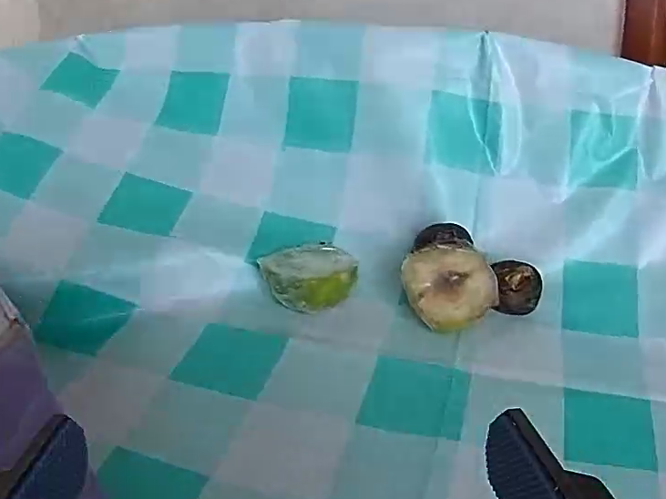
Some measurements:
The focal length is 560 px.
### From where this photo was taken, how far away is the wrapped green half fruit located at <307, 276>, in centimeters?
35 centimeters

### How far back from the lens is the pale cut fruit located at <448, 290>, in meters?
0.35 meters

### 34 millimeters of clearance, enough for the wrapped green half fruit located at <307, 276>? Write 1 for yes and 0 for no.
0

